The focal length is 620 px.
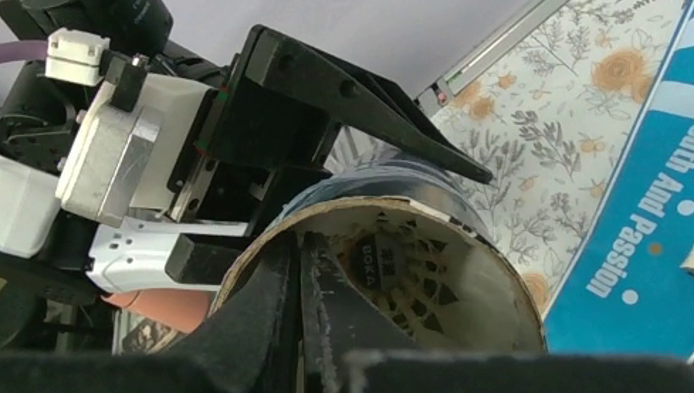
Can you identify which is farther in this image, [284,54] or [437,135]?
[437,135]

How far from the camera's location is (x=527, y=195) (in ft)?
1.881

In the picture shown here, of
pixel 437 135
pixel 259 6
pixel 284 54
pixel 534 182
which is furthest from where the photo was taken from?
pixel 259 6

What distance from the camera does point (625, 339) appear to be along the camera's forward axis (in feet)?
1.454

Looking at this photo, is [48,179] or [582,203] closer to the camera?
[48,179]

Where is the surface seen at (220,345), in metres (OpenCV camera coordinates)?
(-0.016, 0.019, 0.079)

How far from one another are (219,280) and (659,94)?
0.406 meters

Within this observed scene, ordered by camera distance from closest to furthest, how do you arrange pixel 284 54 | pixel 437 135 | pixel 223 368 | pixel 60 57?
pixel 223 368 < pixel 60 57 < pixel 284 54 < pixel 437 135

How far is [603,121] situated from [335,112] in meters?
0.367

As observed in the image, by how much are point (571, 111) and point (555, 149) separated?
0.041 meters

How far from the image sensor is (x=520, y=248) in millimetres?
553

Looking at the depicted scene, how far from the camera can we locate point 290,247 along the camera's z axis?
0.129 meters

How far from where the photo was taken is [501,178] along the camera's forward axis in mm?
603

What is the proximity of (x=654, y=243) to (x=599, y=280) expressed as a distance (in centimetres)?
4.7

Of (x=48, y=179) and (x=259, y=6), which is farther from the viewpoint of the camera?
(x=259, y=6)

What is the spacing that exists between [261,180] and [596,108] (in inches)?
14.85

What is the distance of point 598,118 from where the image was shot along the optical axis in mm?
557

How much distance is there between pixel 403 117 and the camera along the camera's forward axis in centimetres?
30.2

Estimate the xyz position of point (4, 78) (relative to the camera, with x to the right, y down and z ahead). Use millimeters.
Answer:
(-400, -137, 684)

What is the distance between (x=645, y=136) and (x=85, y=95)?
418mm

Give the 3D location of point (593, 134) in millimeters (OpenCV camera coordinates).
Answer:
(216, -56, 553)

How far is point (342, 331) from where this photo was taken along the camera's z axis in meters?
0.086

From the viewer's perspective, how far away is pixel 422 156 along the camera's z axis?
0.908ft
